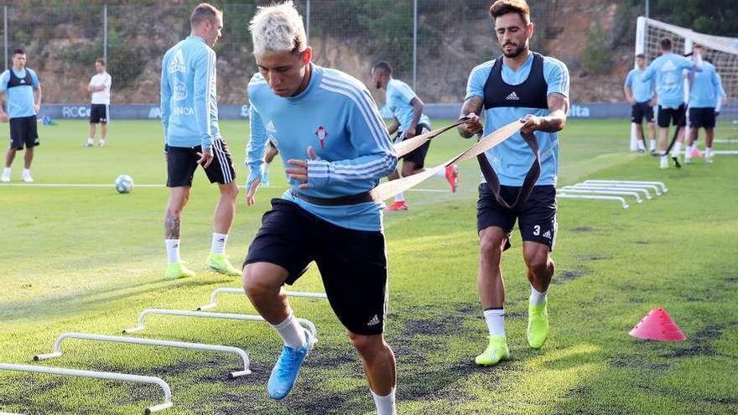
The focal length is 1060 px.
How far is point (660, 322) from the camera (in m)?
6.66
